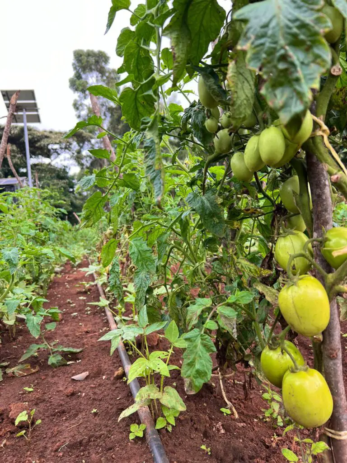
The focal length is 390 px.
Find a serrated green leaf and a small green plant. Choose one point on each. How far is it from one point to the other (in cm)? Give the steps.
Serrated green leaf: pixel (240, 89), depth ≈ 40.5 cm
Small green plant: pixel (151, 368), depth ≈ 81.0 cm
Gap in the image plane ≈ 45.0 cm
Depth gap = 81.0 - 40.5 = 40.5 cm
Distance = sqrt(gap in the image plane^2 + depth gap^2) = sqrt(45.0^2 + 40.5^2) = 60.5 cm
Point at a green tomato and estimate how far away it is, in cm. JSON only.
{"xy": [305, 305], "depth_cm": 42.2}
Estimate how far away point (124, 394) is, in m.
0.91
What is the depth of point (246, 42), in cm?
34.6
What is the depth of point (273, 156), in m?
0.42
